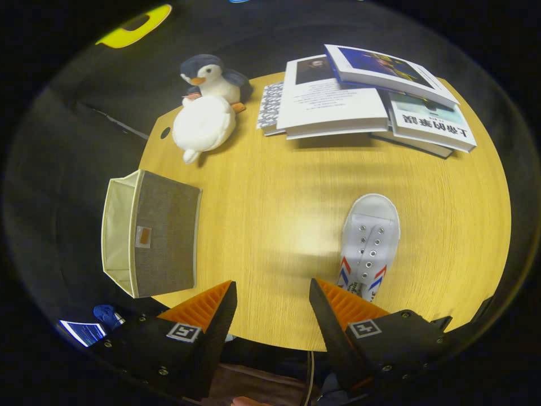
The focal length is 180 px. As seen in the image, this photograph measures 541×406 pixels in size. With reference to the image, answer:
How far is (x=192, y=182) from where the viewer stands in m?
0.446

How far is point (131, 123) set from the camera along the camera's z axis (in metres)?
0.749

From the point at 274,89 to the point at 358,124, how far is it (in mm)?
254

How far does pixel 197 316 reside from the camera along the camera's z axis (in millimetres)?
84

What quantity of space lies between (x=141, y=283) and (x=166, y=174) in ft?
1.271

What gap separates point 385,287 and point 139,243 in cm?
42.6

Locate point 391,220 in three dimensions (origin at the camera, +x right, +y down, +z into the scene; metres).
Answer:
(0.176, 0.028, 0.227)

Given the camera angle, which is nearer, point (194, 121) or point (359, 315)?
point (359, 315)

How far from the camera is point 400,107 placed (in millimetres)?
211

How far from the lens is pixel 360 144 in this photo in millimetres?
313

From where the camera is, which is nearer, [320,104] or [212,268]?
[320,104]

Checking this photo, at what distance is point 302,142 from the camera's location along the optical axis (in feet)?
1.161

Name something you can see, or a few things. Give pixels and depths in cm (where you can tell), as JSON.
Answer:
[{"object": "wooden table", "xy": [272, 203], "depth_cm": 34.6}, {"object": "plush penguin", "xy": [225, 89], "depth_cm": 35.7}, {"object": "white lace-up shoe", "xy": [371, 242]}, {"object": "grey fabric storage box", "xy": [154, 234], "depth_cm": 28.6}]

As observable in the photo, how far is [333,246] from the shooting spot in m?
0.283

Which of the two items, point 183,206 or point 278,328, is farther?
point 183,206

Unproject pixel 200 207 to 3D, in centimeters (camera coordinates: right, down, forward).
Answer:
(-16.4, 1.2, 41.4)

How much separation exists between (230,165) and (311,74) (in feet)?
0.953

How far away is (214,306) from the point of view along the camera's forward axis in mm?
99
